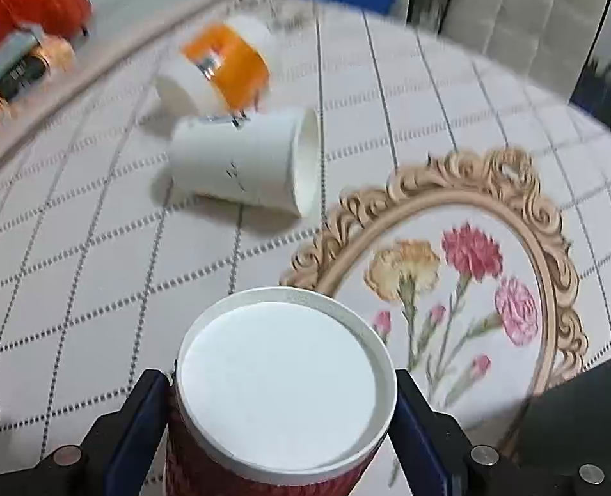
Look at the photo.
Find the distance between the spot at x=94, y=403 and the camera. 0.21 meters
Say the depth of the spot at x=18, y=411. 0.20 meters
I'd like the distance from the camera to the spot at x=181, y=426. 0.09 meters
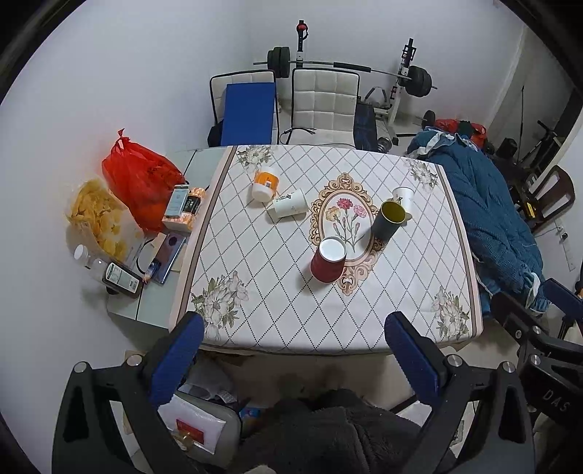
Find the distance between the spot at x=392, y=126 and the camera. 2.04 meters
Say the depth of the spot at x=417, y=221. 0.65 meters
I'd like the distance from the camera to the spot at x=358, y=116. 1.83 meters
